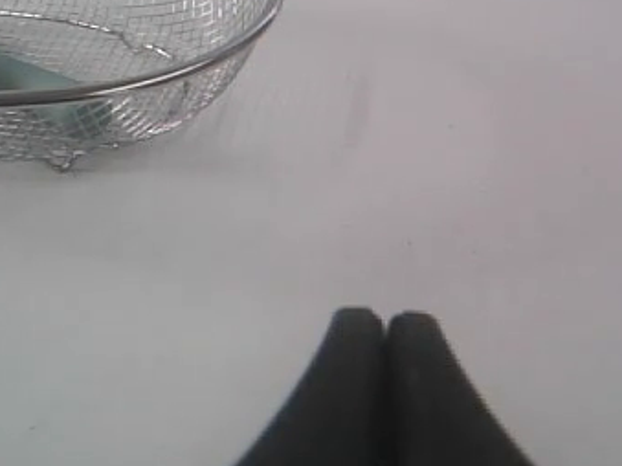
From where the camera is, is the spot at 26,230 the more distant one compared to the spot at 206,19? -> no
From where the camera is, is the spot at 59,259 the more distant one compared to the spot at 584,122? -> no
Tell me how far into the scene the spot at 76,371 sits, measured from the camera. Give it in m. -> 0.328 m
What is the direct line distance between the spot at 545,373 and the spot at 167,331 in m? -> 0.137 m
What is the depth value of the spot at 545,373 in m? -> 0.321 m
